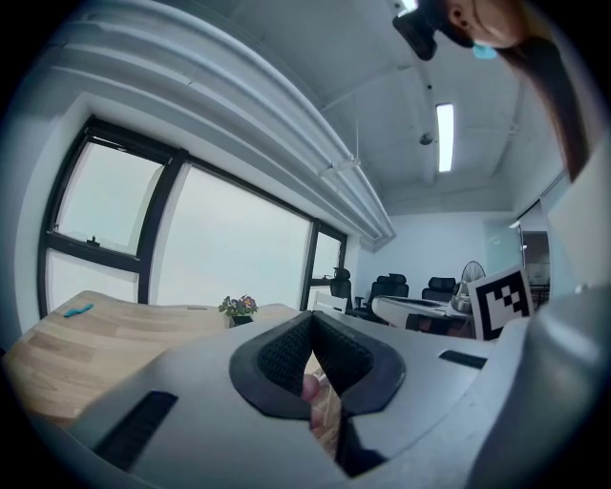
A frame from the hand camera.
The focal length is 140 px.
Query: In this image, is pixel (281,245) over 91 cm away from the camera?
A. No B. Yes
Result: B
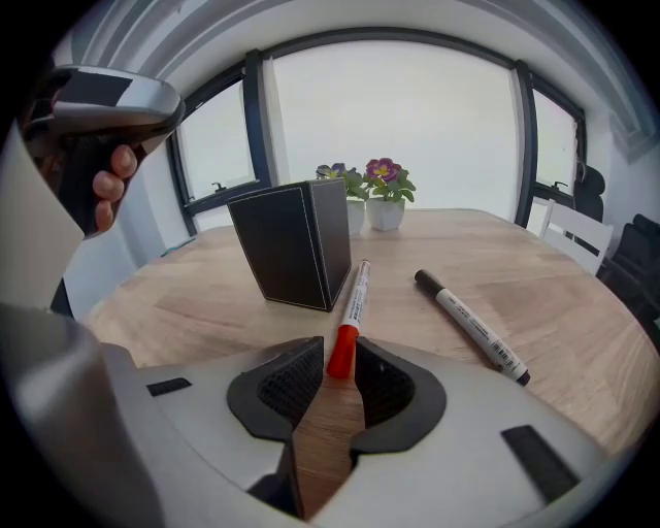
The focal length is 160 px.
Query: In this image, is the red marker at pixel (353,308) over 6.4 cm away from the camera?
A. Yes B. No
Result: A
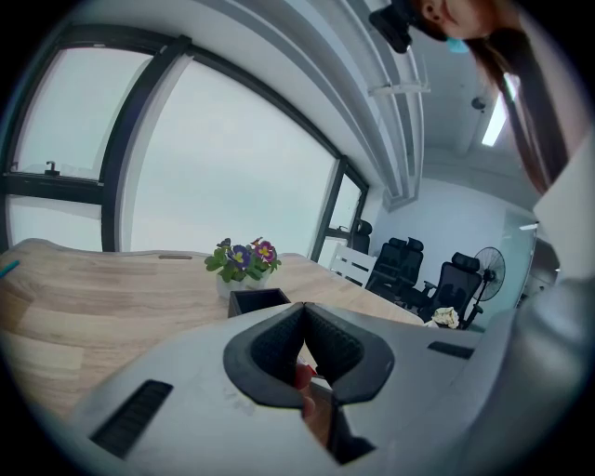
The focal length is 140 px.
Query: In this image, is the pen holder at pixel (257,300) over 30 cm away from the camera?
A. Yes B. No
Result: B
